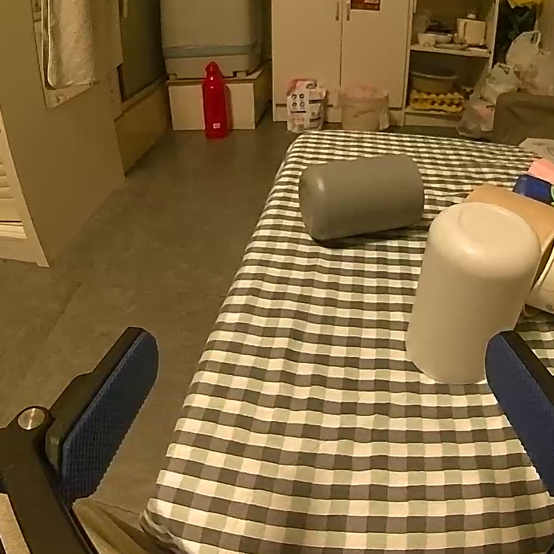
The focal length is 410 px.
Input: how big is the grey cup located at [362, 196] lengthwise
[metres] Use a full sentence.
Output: Along its longest axis, the grey cup located at [362, 196] measures 0.11 m.
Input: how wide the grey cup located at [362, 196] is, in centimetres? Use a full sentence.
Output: The real width of the grey cup located at [362, 196] is roughly 7 cm.
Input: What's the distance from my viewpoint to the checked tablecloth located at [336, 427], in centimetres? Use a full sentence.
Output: The camera is separated from the checked tablecloth located at [336, 427] by 21 cm.
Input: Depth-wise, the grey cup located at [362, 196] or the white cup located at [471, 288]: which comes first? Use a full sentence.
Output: Measured from the camera, the closer of the grey cup located at [362, 196] and the white cup located at [471, 288] is the white cup.
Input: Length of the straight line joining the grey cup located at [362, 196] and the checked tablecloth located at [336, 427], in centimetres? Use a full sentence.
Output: The distance of the grey cup located at [362, 196] from the checked tablecloth located at [336, 427] is about 20 cm.
